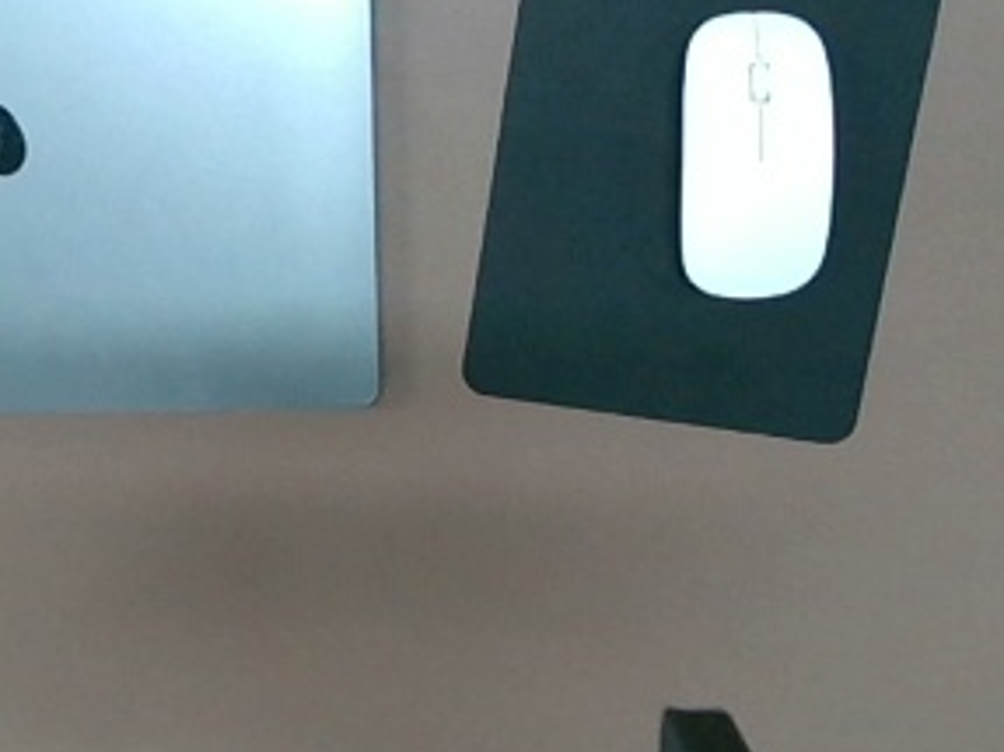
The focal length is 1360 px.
[request] If a list named the mouse as the compact one and the silver laptop as the bulky one, would the list contain an error?
[reply] No.
[request] Want the mouse farther from the image centre? Push it from which side, left or right?
[reply] Left.
[request] Should someone behind the camera, looking the same way, grab the mouse with their right or left hand if they want to reach across their body?
[reply] Left.
[request] With a close-up lens at one fixed working distance, which of the mouse or the silver laptop would take more scanning to image completely?
[reply] The silver laptop.
